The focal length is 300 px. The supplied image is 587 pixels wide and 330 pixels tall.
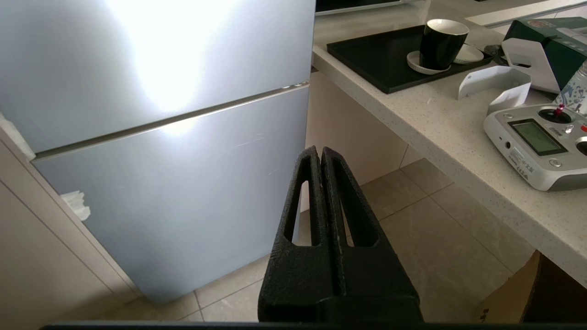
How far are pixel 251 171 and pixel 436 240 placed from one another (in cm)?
97.0

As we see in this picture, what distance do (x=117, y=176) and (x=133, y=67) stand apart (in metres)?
0.257

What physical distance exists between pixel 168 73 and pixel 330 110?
56.5 cm

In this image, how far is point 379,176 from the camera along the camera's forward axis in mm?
1456

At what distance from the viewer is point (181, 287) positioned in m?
1.075

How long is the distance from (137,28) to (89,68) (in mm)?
106

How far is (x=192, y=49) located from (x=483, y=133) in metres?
0.566

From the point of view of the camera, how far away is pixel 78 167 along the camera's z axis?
598 mm

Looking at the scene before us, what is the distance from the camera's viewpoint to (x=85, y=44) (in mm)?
472

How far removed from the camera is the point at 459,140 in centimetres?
52.7

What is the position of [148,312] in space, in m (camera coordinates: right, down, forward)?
(-0.544, 0.550, 1.089)

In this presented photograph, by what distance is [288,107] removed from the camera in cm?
77.7

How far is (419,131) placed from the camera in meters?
0.543

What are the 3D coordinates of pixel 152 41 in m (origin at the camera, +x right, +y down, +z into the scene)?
(-0.250, -0.217, 0.517)

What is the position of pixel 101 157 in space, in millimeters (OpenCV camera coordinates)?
(-401, -14, 609)

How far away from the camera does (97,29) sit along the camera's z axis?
1.532ft

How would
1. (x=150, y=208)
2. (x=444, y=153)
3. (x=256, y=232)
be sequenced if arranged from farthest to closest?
(x=256, y=232) > (x=150, y=208) > (x=444, y=153)

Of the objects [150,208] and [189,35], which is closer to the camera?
[189,35]

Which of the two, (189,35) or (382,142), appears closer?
(189,35)

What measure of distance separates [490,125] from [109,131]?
0.714 metres

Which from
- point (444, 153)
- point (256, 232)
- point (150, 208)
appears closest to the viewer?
point (444, 153)

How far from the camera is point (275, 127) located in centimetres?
80.0

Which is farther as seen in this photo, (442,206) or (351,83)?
(442,206)
